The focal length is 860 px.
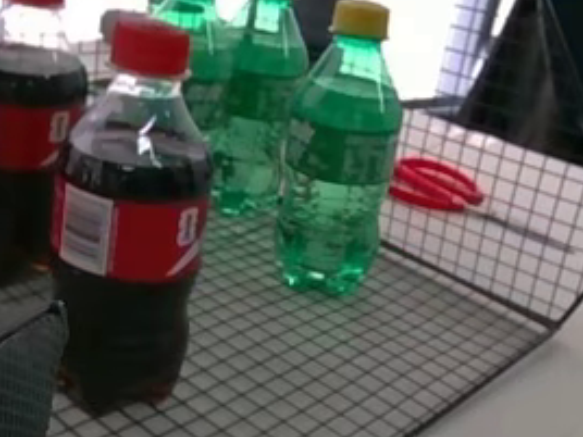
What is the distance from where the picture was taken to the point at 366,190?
0.46m

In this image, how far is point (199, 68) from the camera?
472 mm

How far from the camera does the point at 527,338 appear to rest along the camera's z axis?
0.48 m

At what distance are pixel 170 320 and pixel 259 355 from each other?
8.3cm

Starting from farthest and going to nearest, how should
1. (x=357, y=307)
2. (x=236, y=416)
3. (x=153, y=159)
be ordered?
(x=357, y=307), (x=236, y=416), (x=153, y=159)

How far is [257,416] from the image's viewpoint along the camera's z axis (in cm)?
36.5

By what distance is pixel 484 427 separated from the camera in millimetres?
389

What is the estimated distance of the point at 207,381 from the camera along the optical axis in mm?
383

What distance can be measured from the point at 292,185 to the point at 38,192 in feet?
0.44

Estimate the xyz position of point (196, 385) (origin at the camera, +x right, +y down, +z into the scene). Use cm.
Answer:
(-4.2, 7.5, 37.8)

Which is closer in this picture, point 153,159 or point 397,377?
point 153,159

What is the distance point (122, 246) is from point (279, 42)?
24.8 centimetres

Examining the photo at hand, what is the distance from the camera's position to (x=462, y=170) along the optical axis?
0.75 metres

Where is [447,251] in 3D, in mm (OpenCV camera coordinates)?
(105, 22, 580)

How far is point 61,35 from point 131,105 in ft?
0.34

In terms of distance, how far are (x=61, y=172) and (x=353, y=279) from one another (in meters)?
0.21

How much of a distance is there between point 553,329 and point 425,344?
86mm

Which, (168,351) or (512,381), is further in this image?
(512,381)

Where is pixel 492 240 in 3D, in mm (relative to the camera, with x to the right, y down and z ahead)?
(143, 16, 611)

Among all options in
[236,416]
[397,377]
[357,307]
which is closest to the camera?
[236,416]

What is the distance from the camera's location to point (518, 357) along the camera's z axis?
0.45 metres

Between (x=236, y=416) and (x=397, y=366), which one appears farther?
(x=397, y=366)

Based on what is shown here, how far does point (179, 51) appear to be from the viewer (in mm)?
316
